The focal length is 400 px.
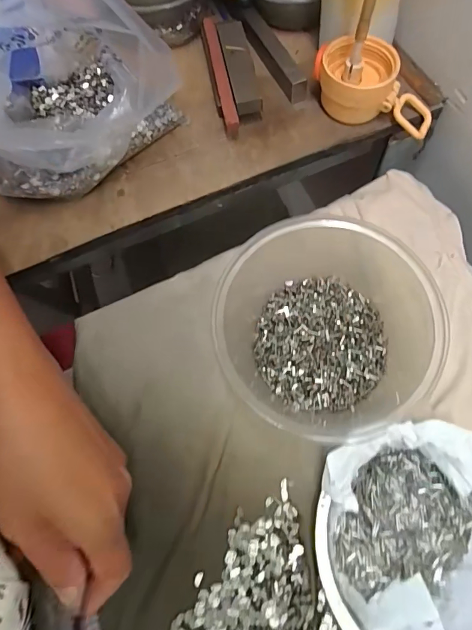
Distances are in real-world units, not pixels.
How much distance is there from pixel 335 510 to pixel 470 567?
0.286 feet

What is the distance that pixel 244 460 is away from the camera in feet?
0.97

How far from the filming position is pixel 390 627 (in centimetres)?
26.1

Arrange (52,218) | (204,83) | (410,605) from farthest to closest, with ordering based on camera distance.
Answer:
1. (204,83)
2. (52,218)
3. (410,605)

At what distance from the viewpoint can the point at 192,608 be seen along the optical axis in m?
0.28

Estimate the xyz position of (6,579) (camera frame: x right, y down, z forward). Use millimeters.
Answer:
(-114, 128, 242)

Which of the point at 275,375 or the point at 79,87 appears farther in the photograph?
the point at 79,87

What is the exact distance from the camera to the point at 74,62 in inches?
14.26

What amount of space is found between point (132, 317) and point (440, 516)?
25.9 cm

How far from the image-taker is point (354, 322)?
31.0cm

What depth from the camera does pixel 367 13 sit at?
26.3cm

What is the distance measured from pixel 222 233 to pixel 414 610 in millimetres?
324

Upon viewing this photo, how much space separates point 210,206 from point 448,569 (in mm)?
330

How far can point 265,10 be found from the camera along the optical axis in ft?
1.19

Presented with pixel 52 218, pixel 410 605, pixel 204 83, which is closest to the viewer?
pixel 410 605

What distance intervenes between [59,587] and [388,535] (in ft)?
0.63

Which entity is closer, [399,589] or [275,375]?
[399,589]

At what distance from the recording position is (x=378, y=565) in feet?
0.90

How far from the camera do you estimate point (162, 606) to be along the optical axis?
0.924 feet

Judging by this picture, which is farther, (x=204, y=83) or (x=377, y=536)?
(x=204, y=83)

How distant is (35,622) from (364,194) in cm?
37.4

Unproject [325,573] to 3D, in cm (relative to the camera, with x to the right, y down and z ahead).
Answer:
(5.4, 14.3, 26.0)

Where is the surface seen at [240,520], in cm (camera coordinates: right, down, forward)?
(0.5, 12.5, 28.8)
